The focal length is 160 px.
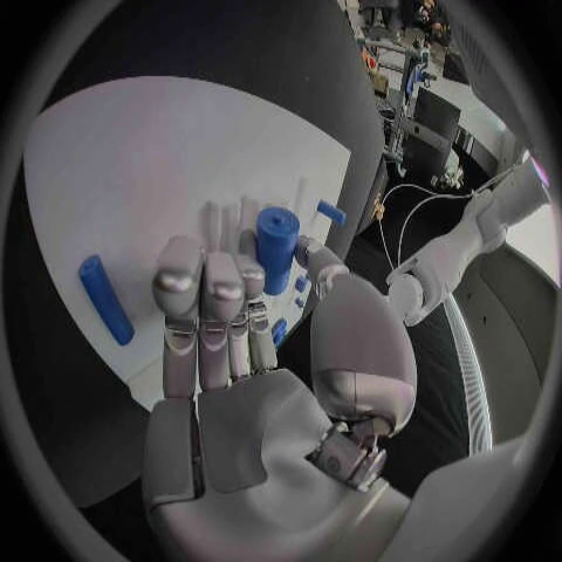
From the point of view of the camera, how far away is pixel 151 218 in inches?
2.89

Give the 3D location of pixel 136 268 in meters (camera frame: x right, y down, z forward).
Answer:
(-0.090, -0.006, 0.077)

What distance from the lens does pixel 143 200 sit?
0.214 ft

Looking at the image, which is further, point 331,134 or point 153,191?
point 331,134

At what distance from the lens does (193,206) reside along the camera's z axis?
92 mm

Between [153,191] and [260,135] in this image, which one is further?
[260,135]

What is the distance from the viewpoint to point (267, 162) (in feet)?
0.39

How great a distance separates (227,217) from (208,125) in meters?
0.06

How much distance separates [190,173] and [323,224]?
240 millimetres

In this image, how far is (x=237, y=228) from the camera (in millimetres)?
130

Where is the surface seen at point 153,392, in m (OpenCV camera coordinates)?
(-0.139, 0.102, 0.128)

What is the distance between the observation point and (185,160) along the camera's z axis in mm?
74

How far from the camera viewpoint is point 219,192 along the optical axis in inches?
4.02

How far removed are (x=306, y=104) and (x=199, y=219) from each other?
5.36 inches

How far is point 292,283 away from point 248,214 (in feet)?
0.54

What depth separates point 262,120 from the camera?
0.10 metres

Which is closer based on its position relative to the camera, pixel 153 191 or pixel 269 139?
pixel 153 191
